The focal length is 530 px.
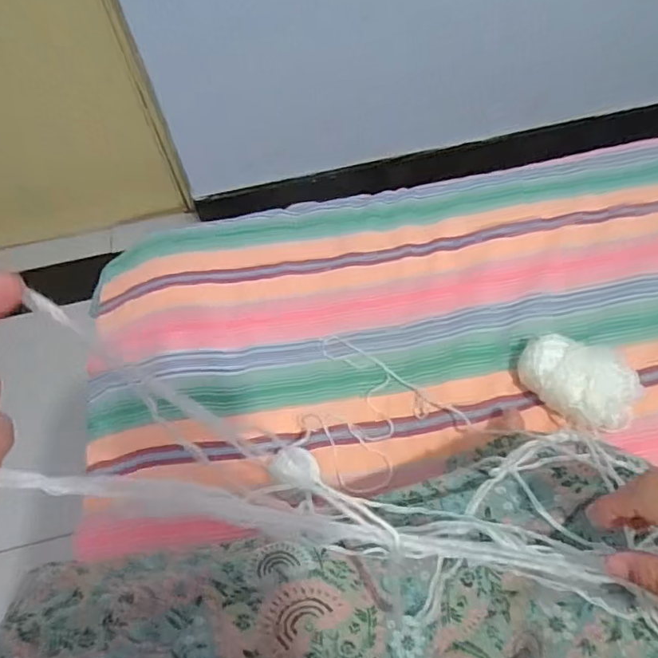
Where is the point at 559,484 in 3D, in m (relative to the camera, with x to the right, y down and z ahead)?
(0.176, 0.119, 0.399)

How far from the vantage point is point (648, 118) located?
1.48m

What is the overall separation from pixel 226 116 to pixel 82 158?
483 mm

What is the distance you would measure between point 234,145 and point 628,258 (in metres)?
0.97

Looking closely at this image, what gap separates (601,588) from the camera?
1.141 feet

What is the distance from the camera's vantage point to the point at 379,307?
2.317 feet

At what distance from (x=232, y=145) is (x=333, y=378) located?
92.2 centimetres

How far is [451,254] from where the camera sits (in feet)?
2.35

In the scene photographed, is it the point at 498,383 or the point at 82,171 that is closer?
the point at 498,383

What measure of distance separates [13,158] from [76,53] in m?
0.32

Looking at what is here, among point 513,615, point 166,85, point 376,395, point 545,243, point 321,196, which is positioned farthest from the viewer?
point 321,196

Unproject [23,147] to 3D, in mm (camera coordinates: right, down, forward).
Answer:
(-804, -478, 1435)

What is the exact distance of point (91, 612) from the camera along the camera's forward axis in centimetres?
38.1

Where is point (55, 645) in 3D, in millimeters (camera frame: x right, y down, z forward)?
(-189, 219, 367)

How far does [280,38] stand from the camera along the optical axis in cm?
131.2

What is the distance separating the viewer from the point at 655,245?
2.414 ft

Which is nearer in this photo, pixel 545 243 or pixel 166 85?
pixel 545 243

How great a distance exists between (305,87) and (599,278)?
0.94m

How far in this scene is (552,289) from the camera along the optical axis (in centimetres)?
70.3

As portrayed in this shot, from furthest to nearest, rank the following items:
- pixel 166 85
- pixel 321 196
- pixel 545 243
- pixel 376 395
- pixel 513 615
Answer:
pixel 321 196 → pixel 166 85 → pixel 545 243 → pixel 376 395 → pixel 513 615

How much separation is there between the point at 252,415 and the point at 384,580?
0.928 feet

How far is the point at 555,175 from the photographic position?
2.638ft
